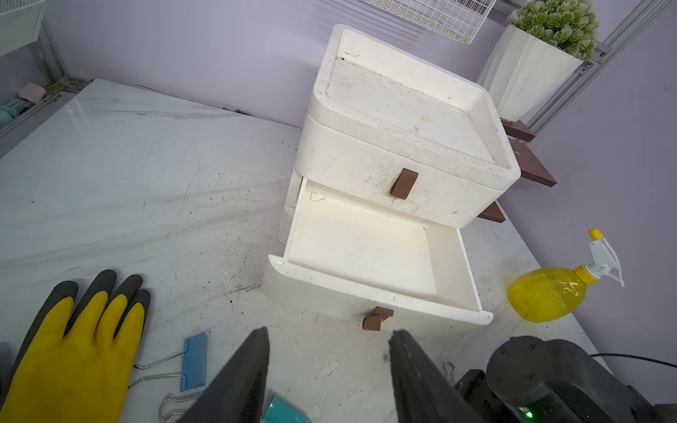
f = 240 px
Shifting the gripper to the camera's left: is that moving closer to the yellow rubber glove at (x=73, y=351)?
A: yes
B: no
=> A
Of the blue binder clip at (x=194, y=362) or the yellow rubber glove at (x=73, y=351), which one would someone be wrong to call the one on the right in this photo?
A: the blue binder clip
B: the yellow rubber glove
=> B
